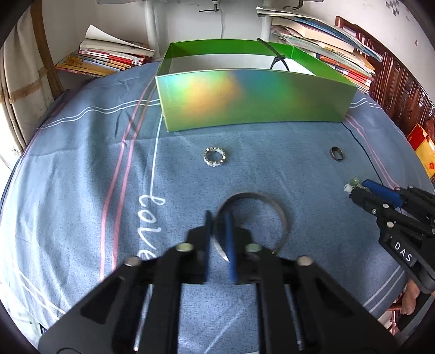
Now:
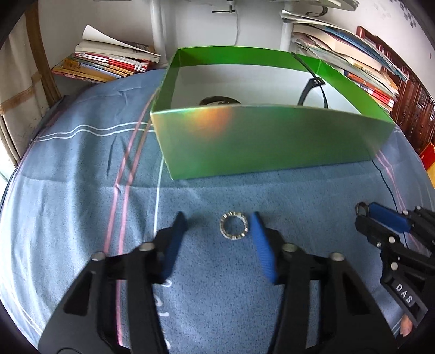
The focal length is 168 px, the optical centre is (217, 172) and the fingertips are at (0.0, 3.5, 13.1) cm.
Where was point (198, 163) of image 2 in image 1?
[189, 118]
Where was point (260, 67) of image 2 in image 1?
[241, 55]
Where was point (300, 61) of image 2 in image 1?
[268, 46]
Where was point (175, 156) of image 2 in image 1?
[171, 110]
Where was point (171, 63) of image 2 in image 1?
[165, 54]
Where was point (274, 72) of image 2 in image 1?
[253, 59]
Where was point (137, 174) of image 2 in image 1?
[140, 132]
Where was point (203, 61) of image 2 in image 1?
[192, 52]
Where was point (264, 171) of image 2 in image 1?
[240, 123]
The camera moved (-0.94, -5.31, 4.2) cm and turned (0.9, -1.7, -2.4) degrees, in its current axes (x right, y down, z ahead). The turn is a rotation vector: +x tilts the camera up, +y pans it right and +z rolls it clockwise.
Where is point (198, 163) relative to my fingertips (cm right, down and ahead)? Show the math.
Same point in image 1: (189, 118)
Lens distortion: too large to triangulate
Depth by eye ~ 13.2 cm
Right of the camera = (x - centre x) * depth / focal length = (198 - 217) * 13.2 / 168 = -1.5 cm
Down from the camera = (y - centre y) * depth / focal length = (163 - 172) * 13.2 / 168 = -0.7 cm
Offset = (right, down, depth) - fingertips = (-1.5, -0.7, 13.2) - (0.0, 3.5, 13.1) = (-1.5, -4.2, 0.1) cm
Between the fingers? no
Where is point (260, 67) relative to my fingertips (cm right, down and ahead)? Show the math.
Same point in image 1: (241, 55)
Lens distortion: too large to triangulate
Depth by eye ~ 24.3 cm
Right of the camera ~ 7.6 cm
Down from the camera ~ -18.3 cm
Offset = (right, down, depth) - fingertips = (7.6, -18.3, 24.3) - (0.0, 3.5, 13.1) = (7.6, -21.8, 11.2) cm
Between the fingers? no
